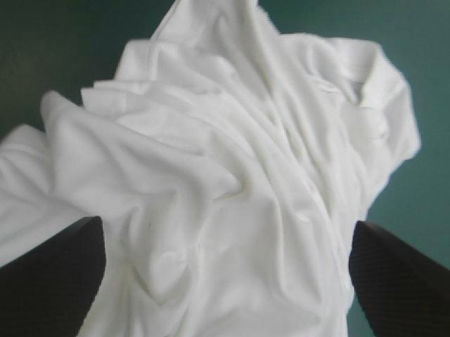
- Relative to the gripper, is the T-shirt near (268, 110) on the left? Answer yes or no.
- no
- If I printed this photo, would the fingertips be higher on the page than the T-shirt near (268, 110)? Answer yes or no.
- No.
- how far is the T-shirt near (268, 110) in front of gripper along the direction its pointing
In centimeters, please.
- To be level with the T-shirt near (268, 110), the gripper must still advance 10.1 cm.
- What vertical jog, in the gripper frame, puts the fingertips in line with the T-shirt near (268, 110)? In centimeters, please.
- For the arm to point straight at the T-shirt near (268, 110), its up/down shift in the end effector's frame is 2.3 cm up.
